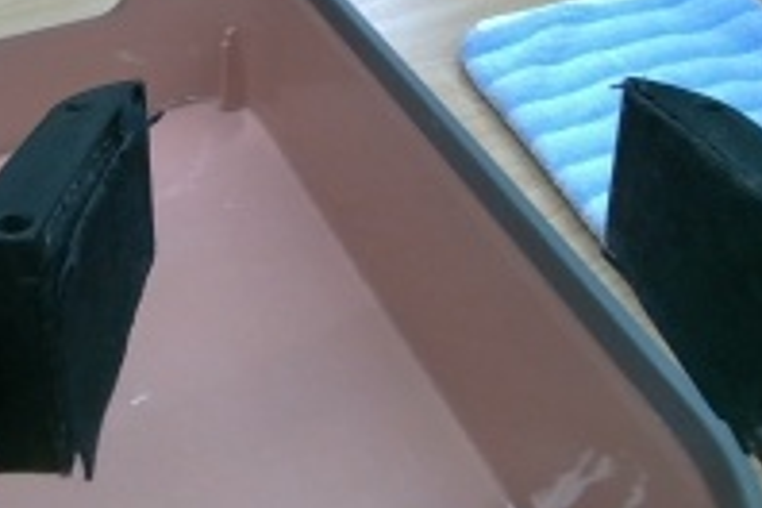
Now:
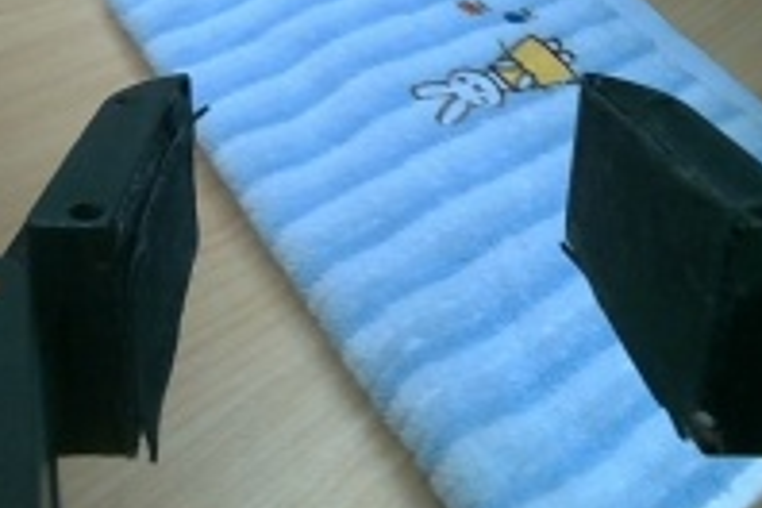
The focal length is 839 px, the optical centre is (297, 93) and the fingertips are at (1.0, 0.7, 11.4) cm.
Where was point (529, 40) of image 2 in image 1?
out of view
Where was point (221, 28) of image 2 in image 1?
[570, 106]
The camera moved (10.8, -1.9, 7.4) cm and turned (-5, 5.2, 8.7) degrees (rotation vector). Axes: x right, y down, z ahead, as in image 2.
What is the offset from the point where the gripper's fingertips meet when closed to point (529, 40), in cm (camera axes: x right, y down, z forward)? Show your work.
Same point in image 1: out of view, so can't triangulate
Estimated depth: about 28.5 cm
Right of the camera = (x - centre x) * depth / focal length = (529 - 297) * 28.5 / 839 = 7.9 cm
Down from the camera = (y - centre y) * depth / focal length = (40 - 93) * 28.5 / 839 = -1.8 cm
From the fingertips = (right, down, depth) - fingertips = (7.9, -1.8, 28.5) - (1.0, 0.7, 11.4) = (6.9, -2.5, 17.1) cm
If I closed now, would that point be between the fingertips? no
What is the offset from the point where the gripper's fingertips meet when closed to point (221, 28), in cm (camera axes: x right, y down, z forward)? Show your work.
Same point in image 1: (570, 106)
Lens distortion: small
With the camera's turn undone = (570, 106) rotated by (5, -5.2, -8.7) degrees = (483, -1)
Parallax in x = 483 - 221 = 262 px
Pixels from centre = 483 - 297 = 186 px
Depth = (focal length * move right - pixels from centre * move ahead) / parallax = (839 * 10.8 - 186 * 7.4) / 262 = (9061.2 - 1376.4) / 262 = 7684.8 / 262 = 29.3 cm
Right of the camera = (x - centre x) * depth / focal length = (221 - 297) * 29.3 / 839 = -2.7 cm
Down from the camera = (y - centre y) * depth / focal length = (28 - 93) * 29.3 / 839 = -2.3 cm
From the fingertips = (right, down, depth) - fingertips = (-2.7, -2.3, 29.3) - (1.0, 0.7, 11.4) = (-3.7, -3.0, 17.9) cm
If I closed now, would that point be between the fingertips? no
